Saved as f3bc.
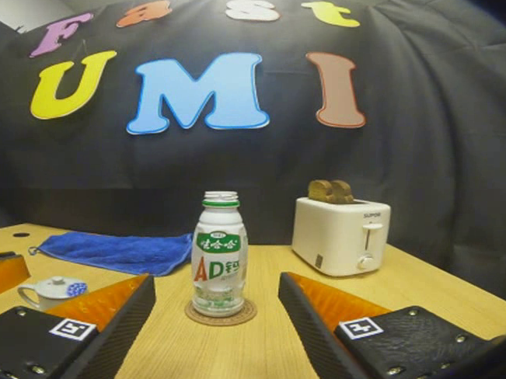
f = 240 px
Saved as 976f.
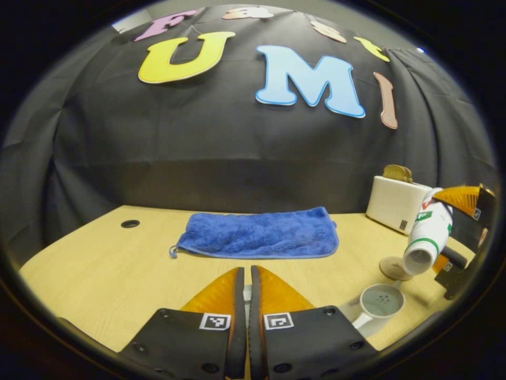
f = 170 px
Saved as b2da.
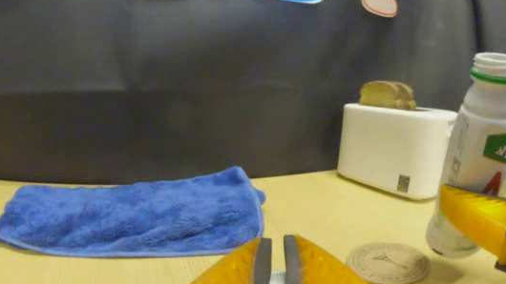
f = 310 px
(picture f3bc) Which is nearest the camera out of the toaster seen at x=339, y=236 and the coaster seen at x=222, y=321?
The coaster.

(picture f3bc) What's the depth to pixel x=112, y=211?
About 56.0 centimetres.

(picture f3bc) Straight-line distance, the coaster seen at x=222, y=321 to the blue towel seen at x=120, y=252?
About 26.0 centimetres.

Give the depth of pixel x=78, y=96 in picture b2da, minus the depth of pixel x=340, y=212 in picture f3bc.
9.4 centimetres.

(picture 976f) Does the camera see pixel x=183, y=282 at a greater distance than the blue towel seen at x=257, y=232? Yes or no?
No.

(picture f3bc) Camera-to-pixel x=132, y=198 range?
About 55.9 centimetres.

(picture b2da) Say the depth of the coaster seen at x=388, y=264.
About 29.7 centimetres.

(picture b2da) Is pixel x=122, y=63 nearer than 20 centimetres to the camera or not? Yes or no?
No.

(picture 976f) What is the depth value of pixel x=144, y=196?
About 53.6 centimetres.

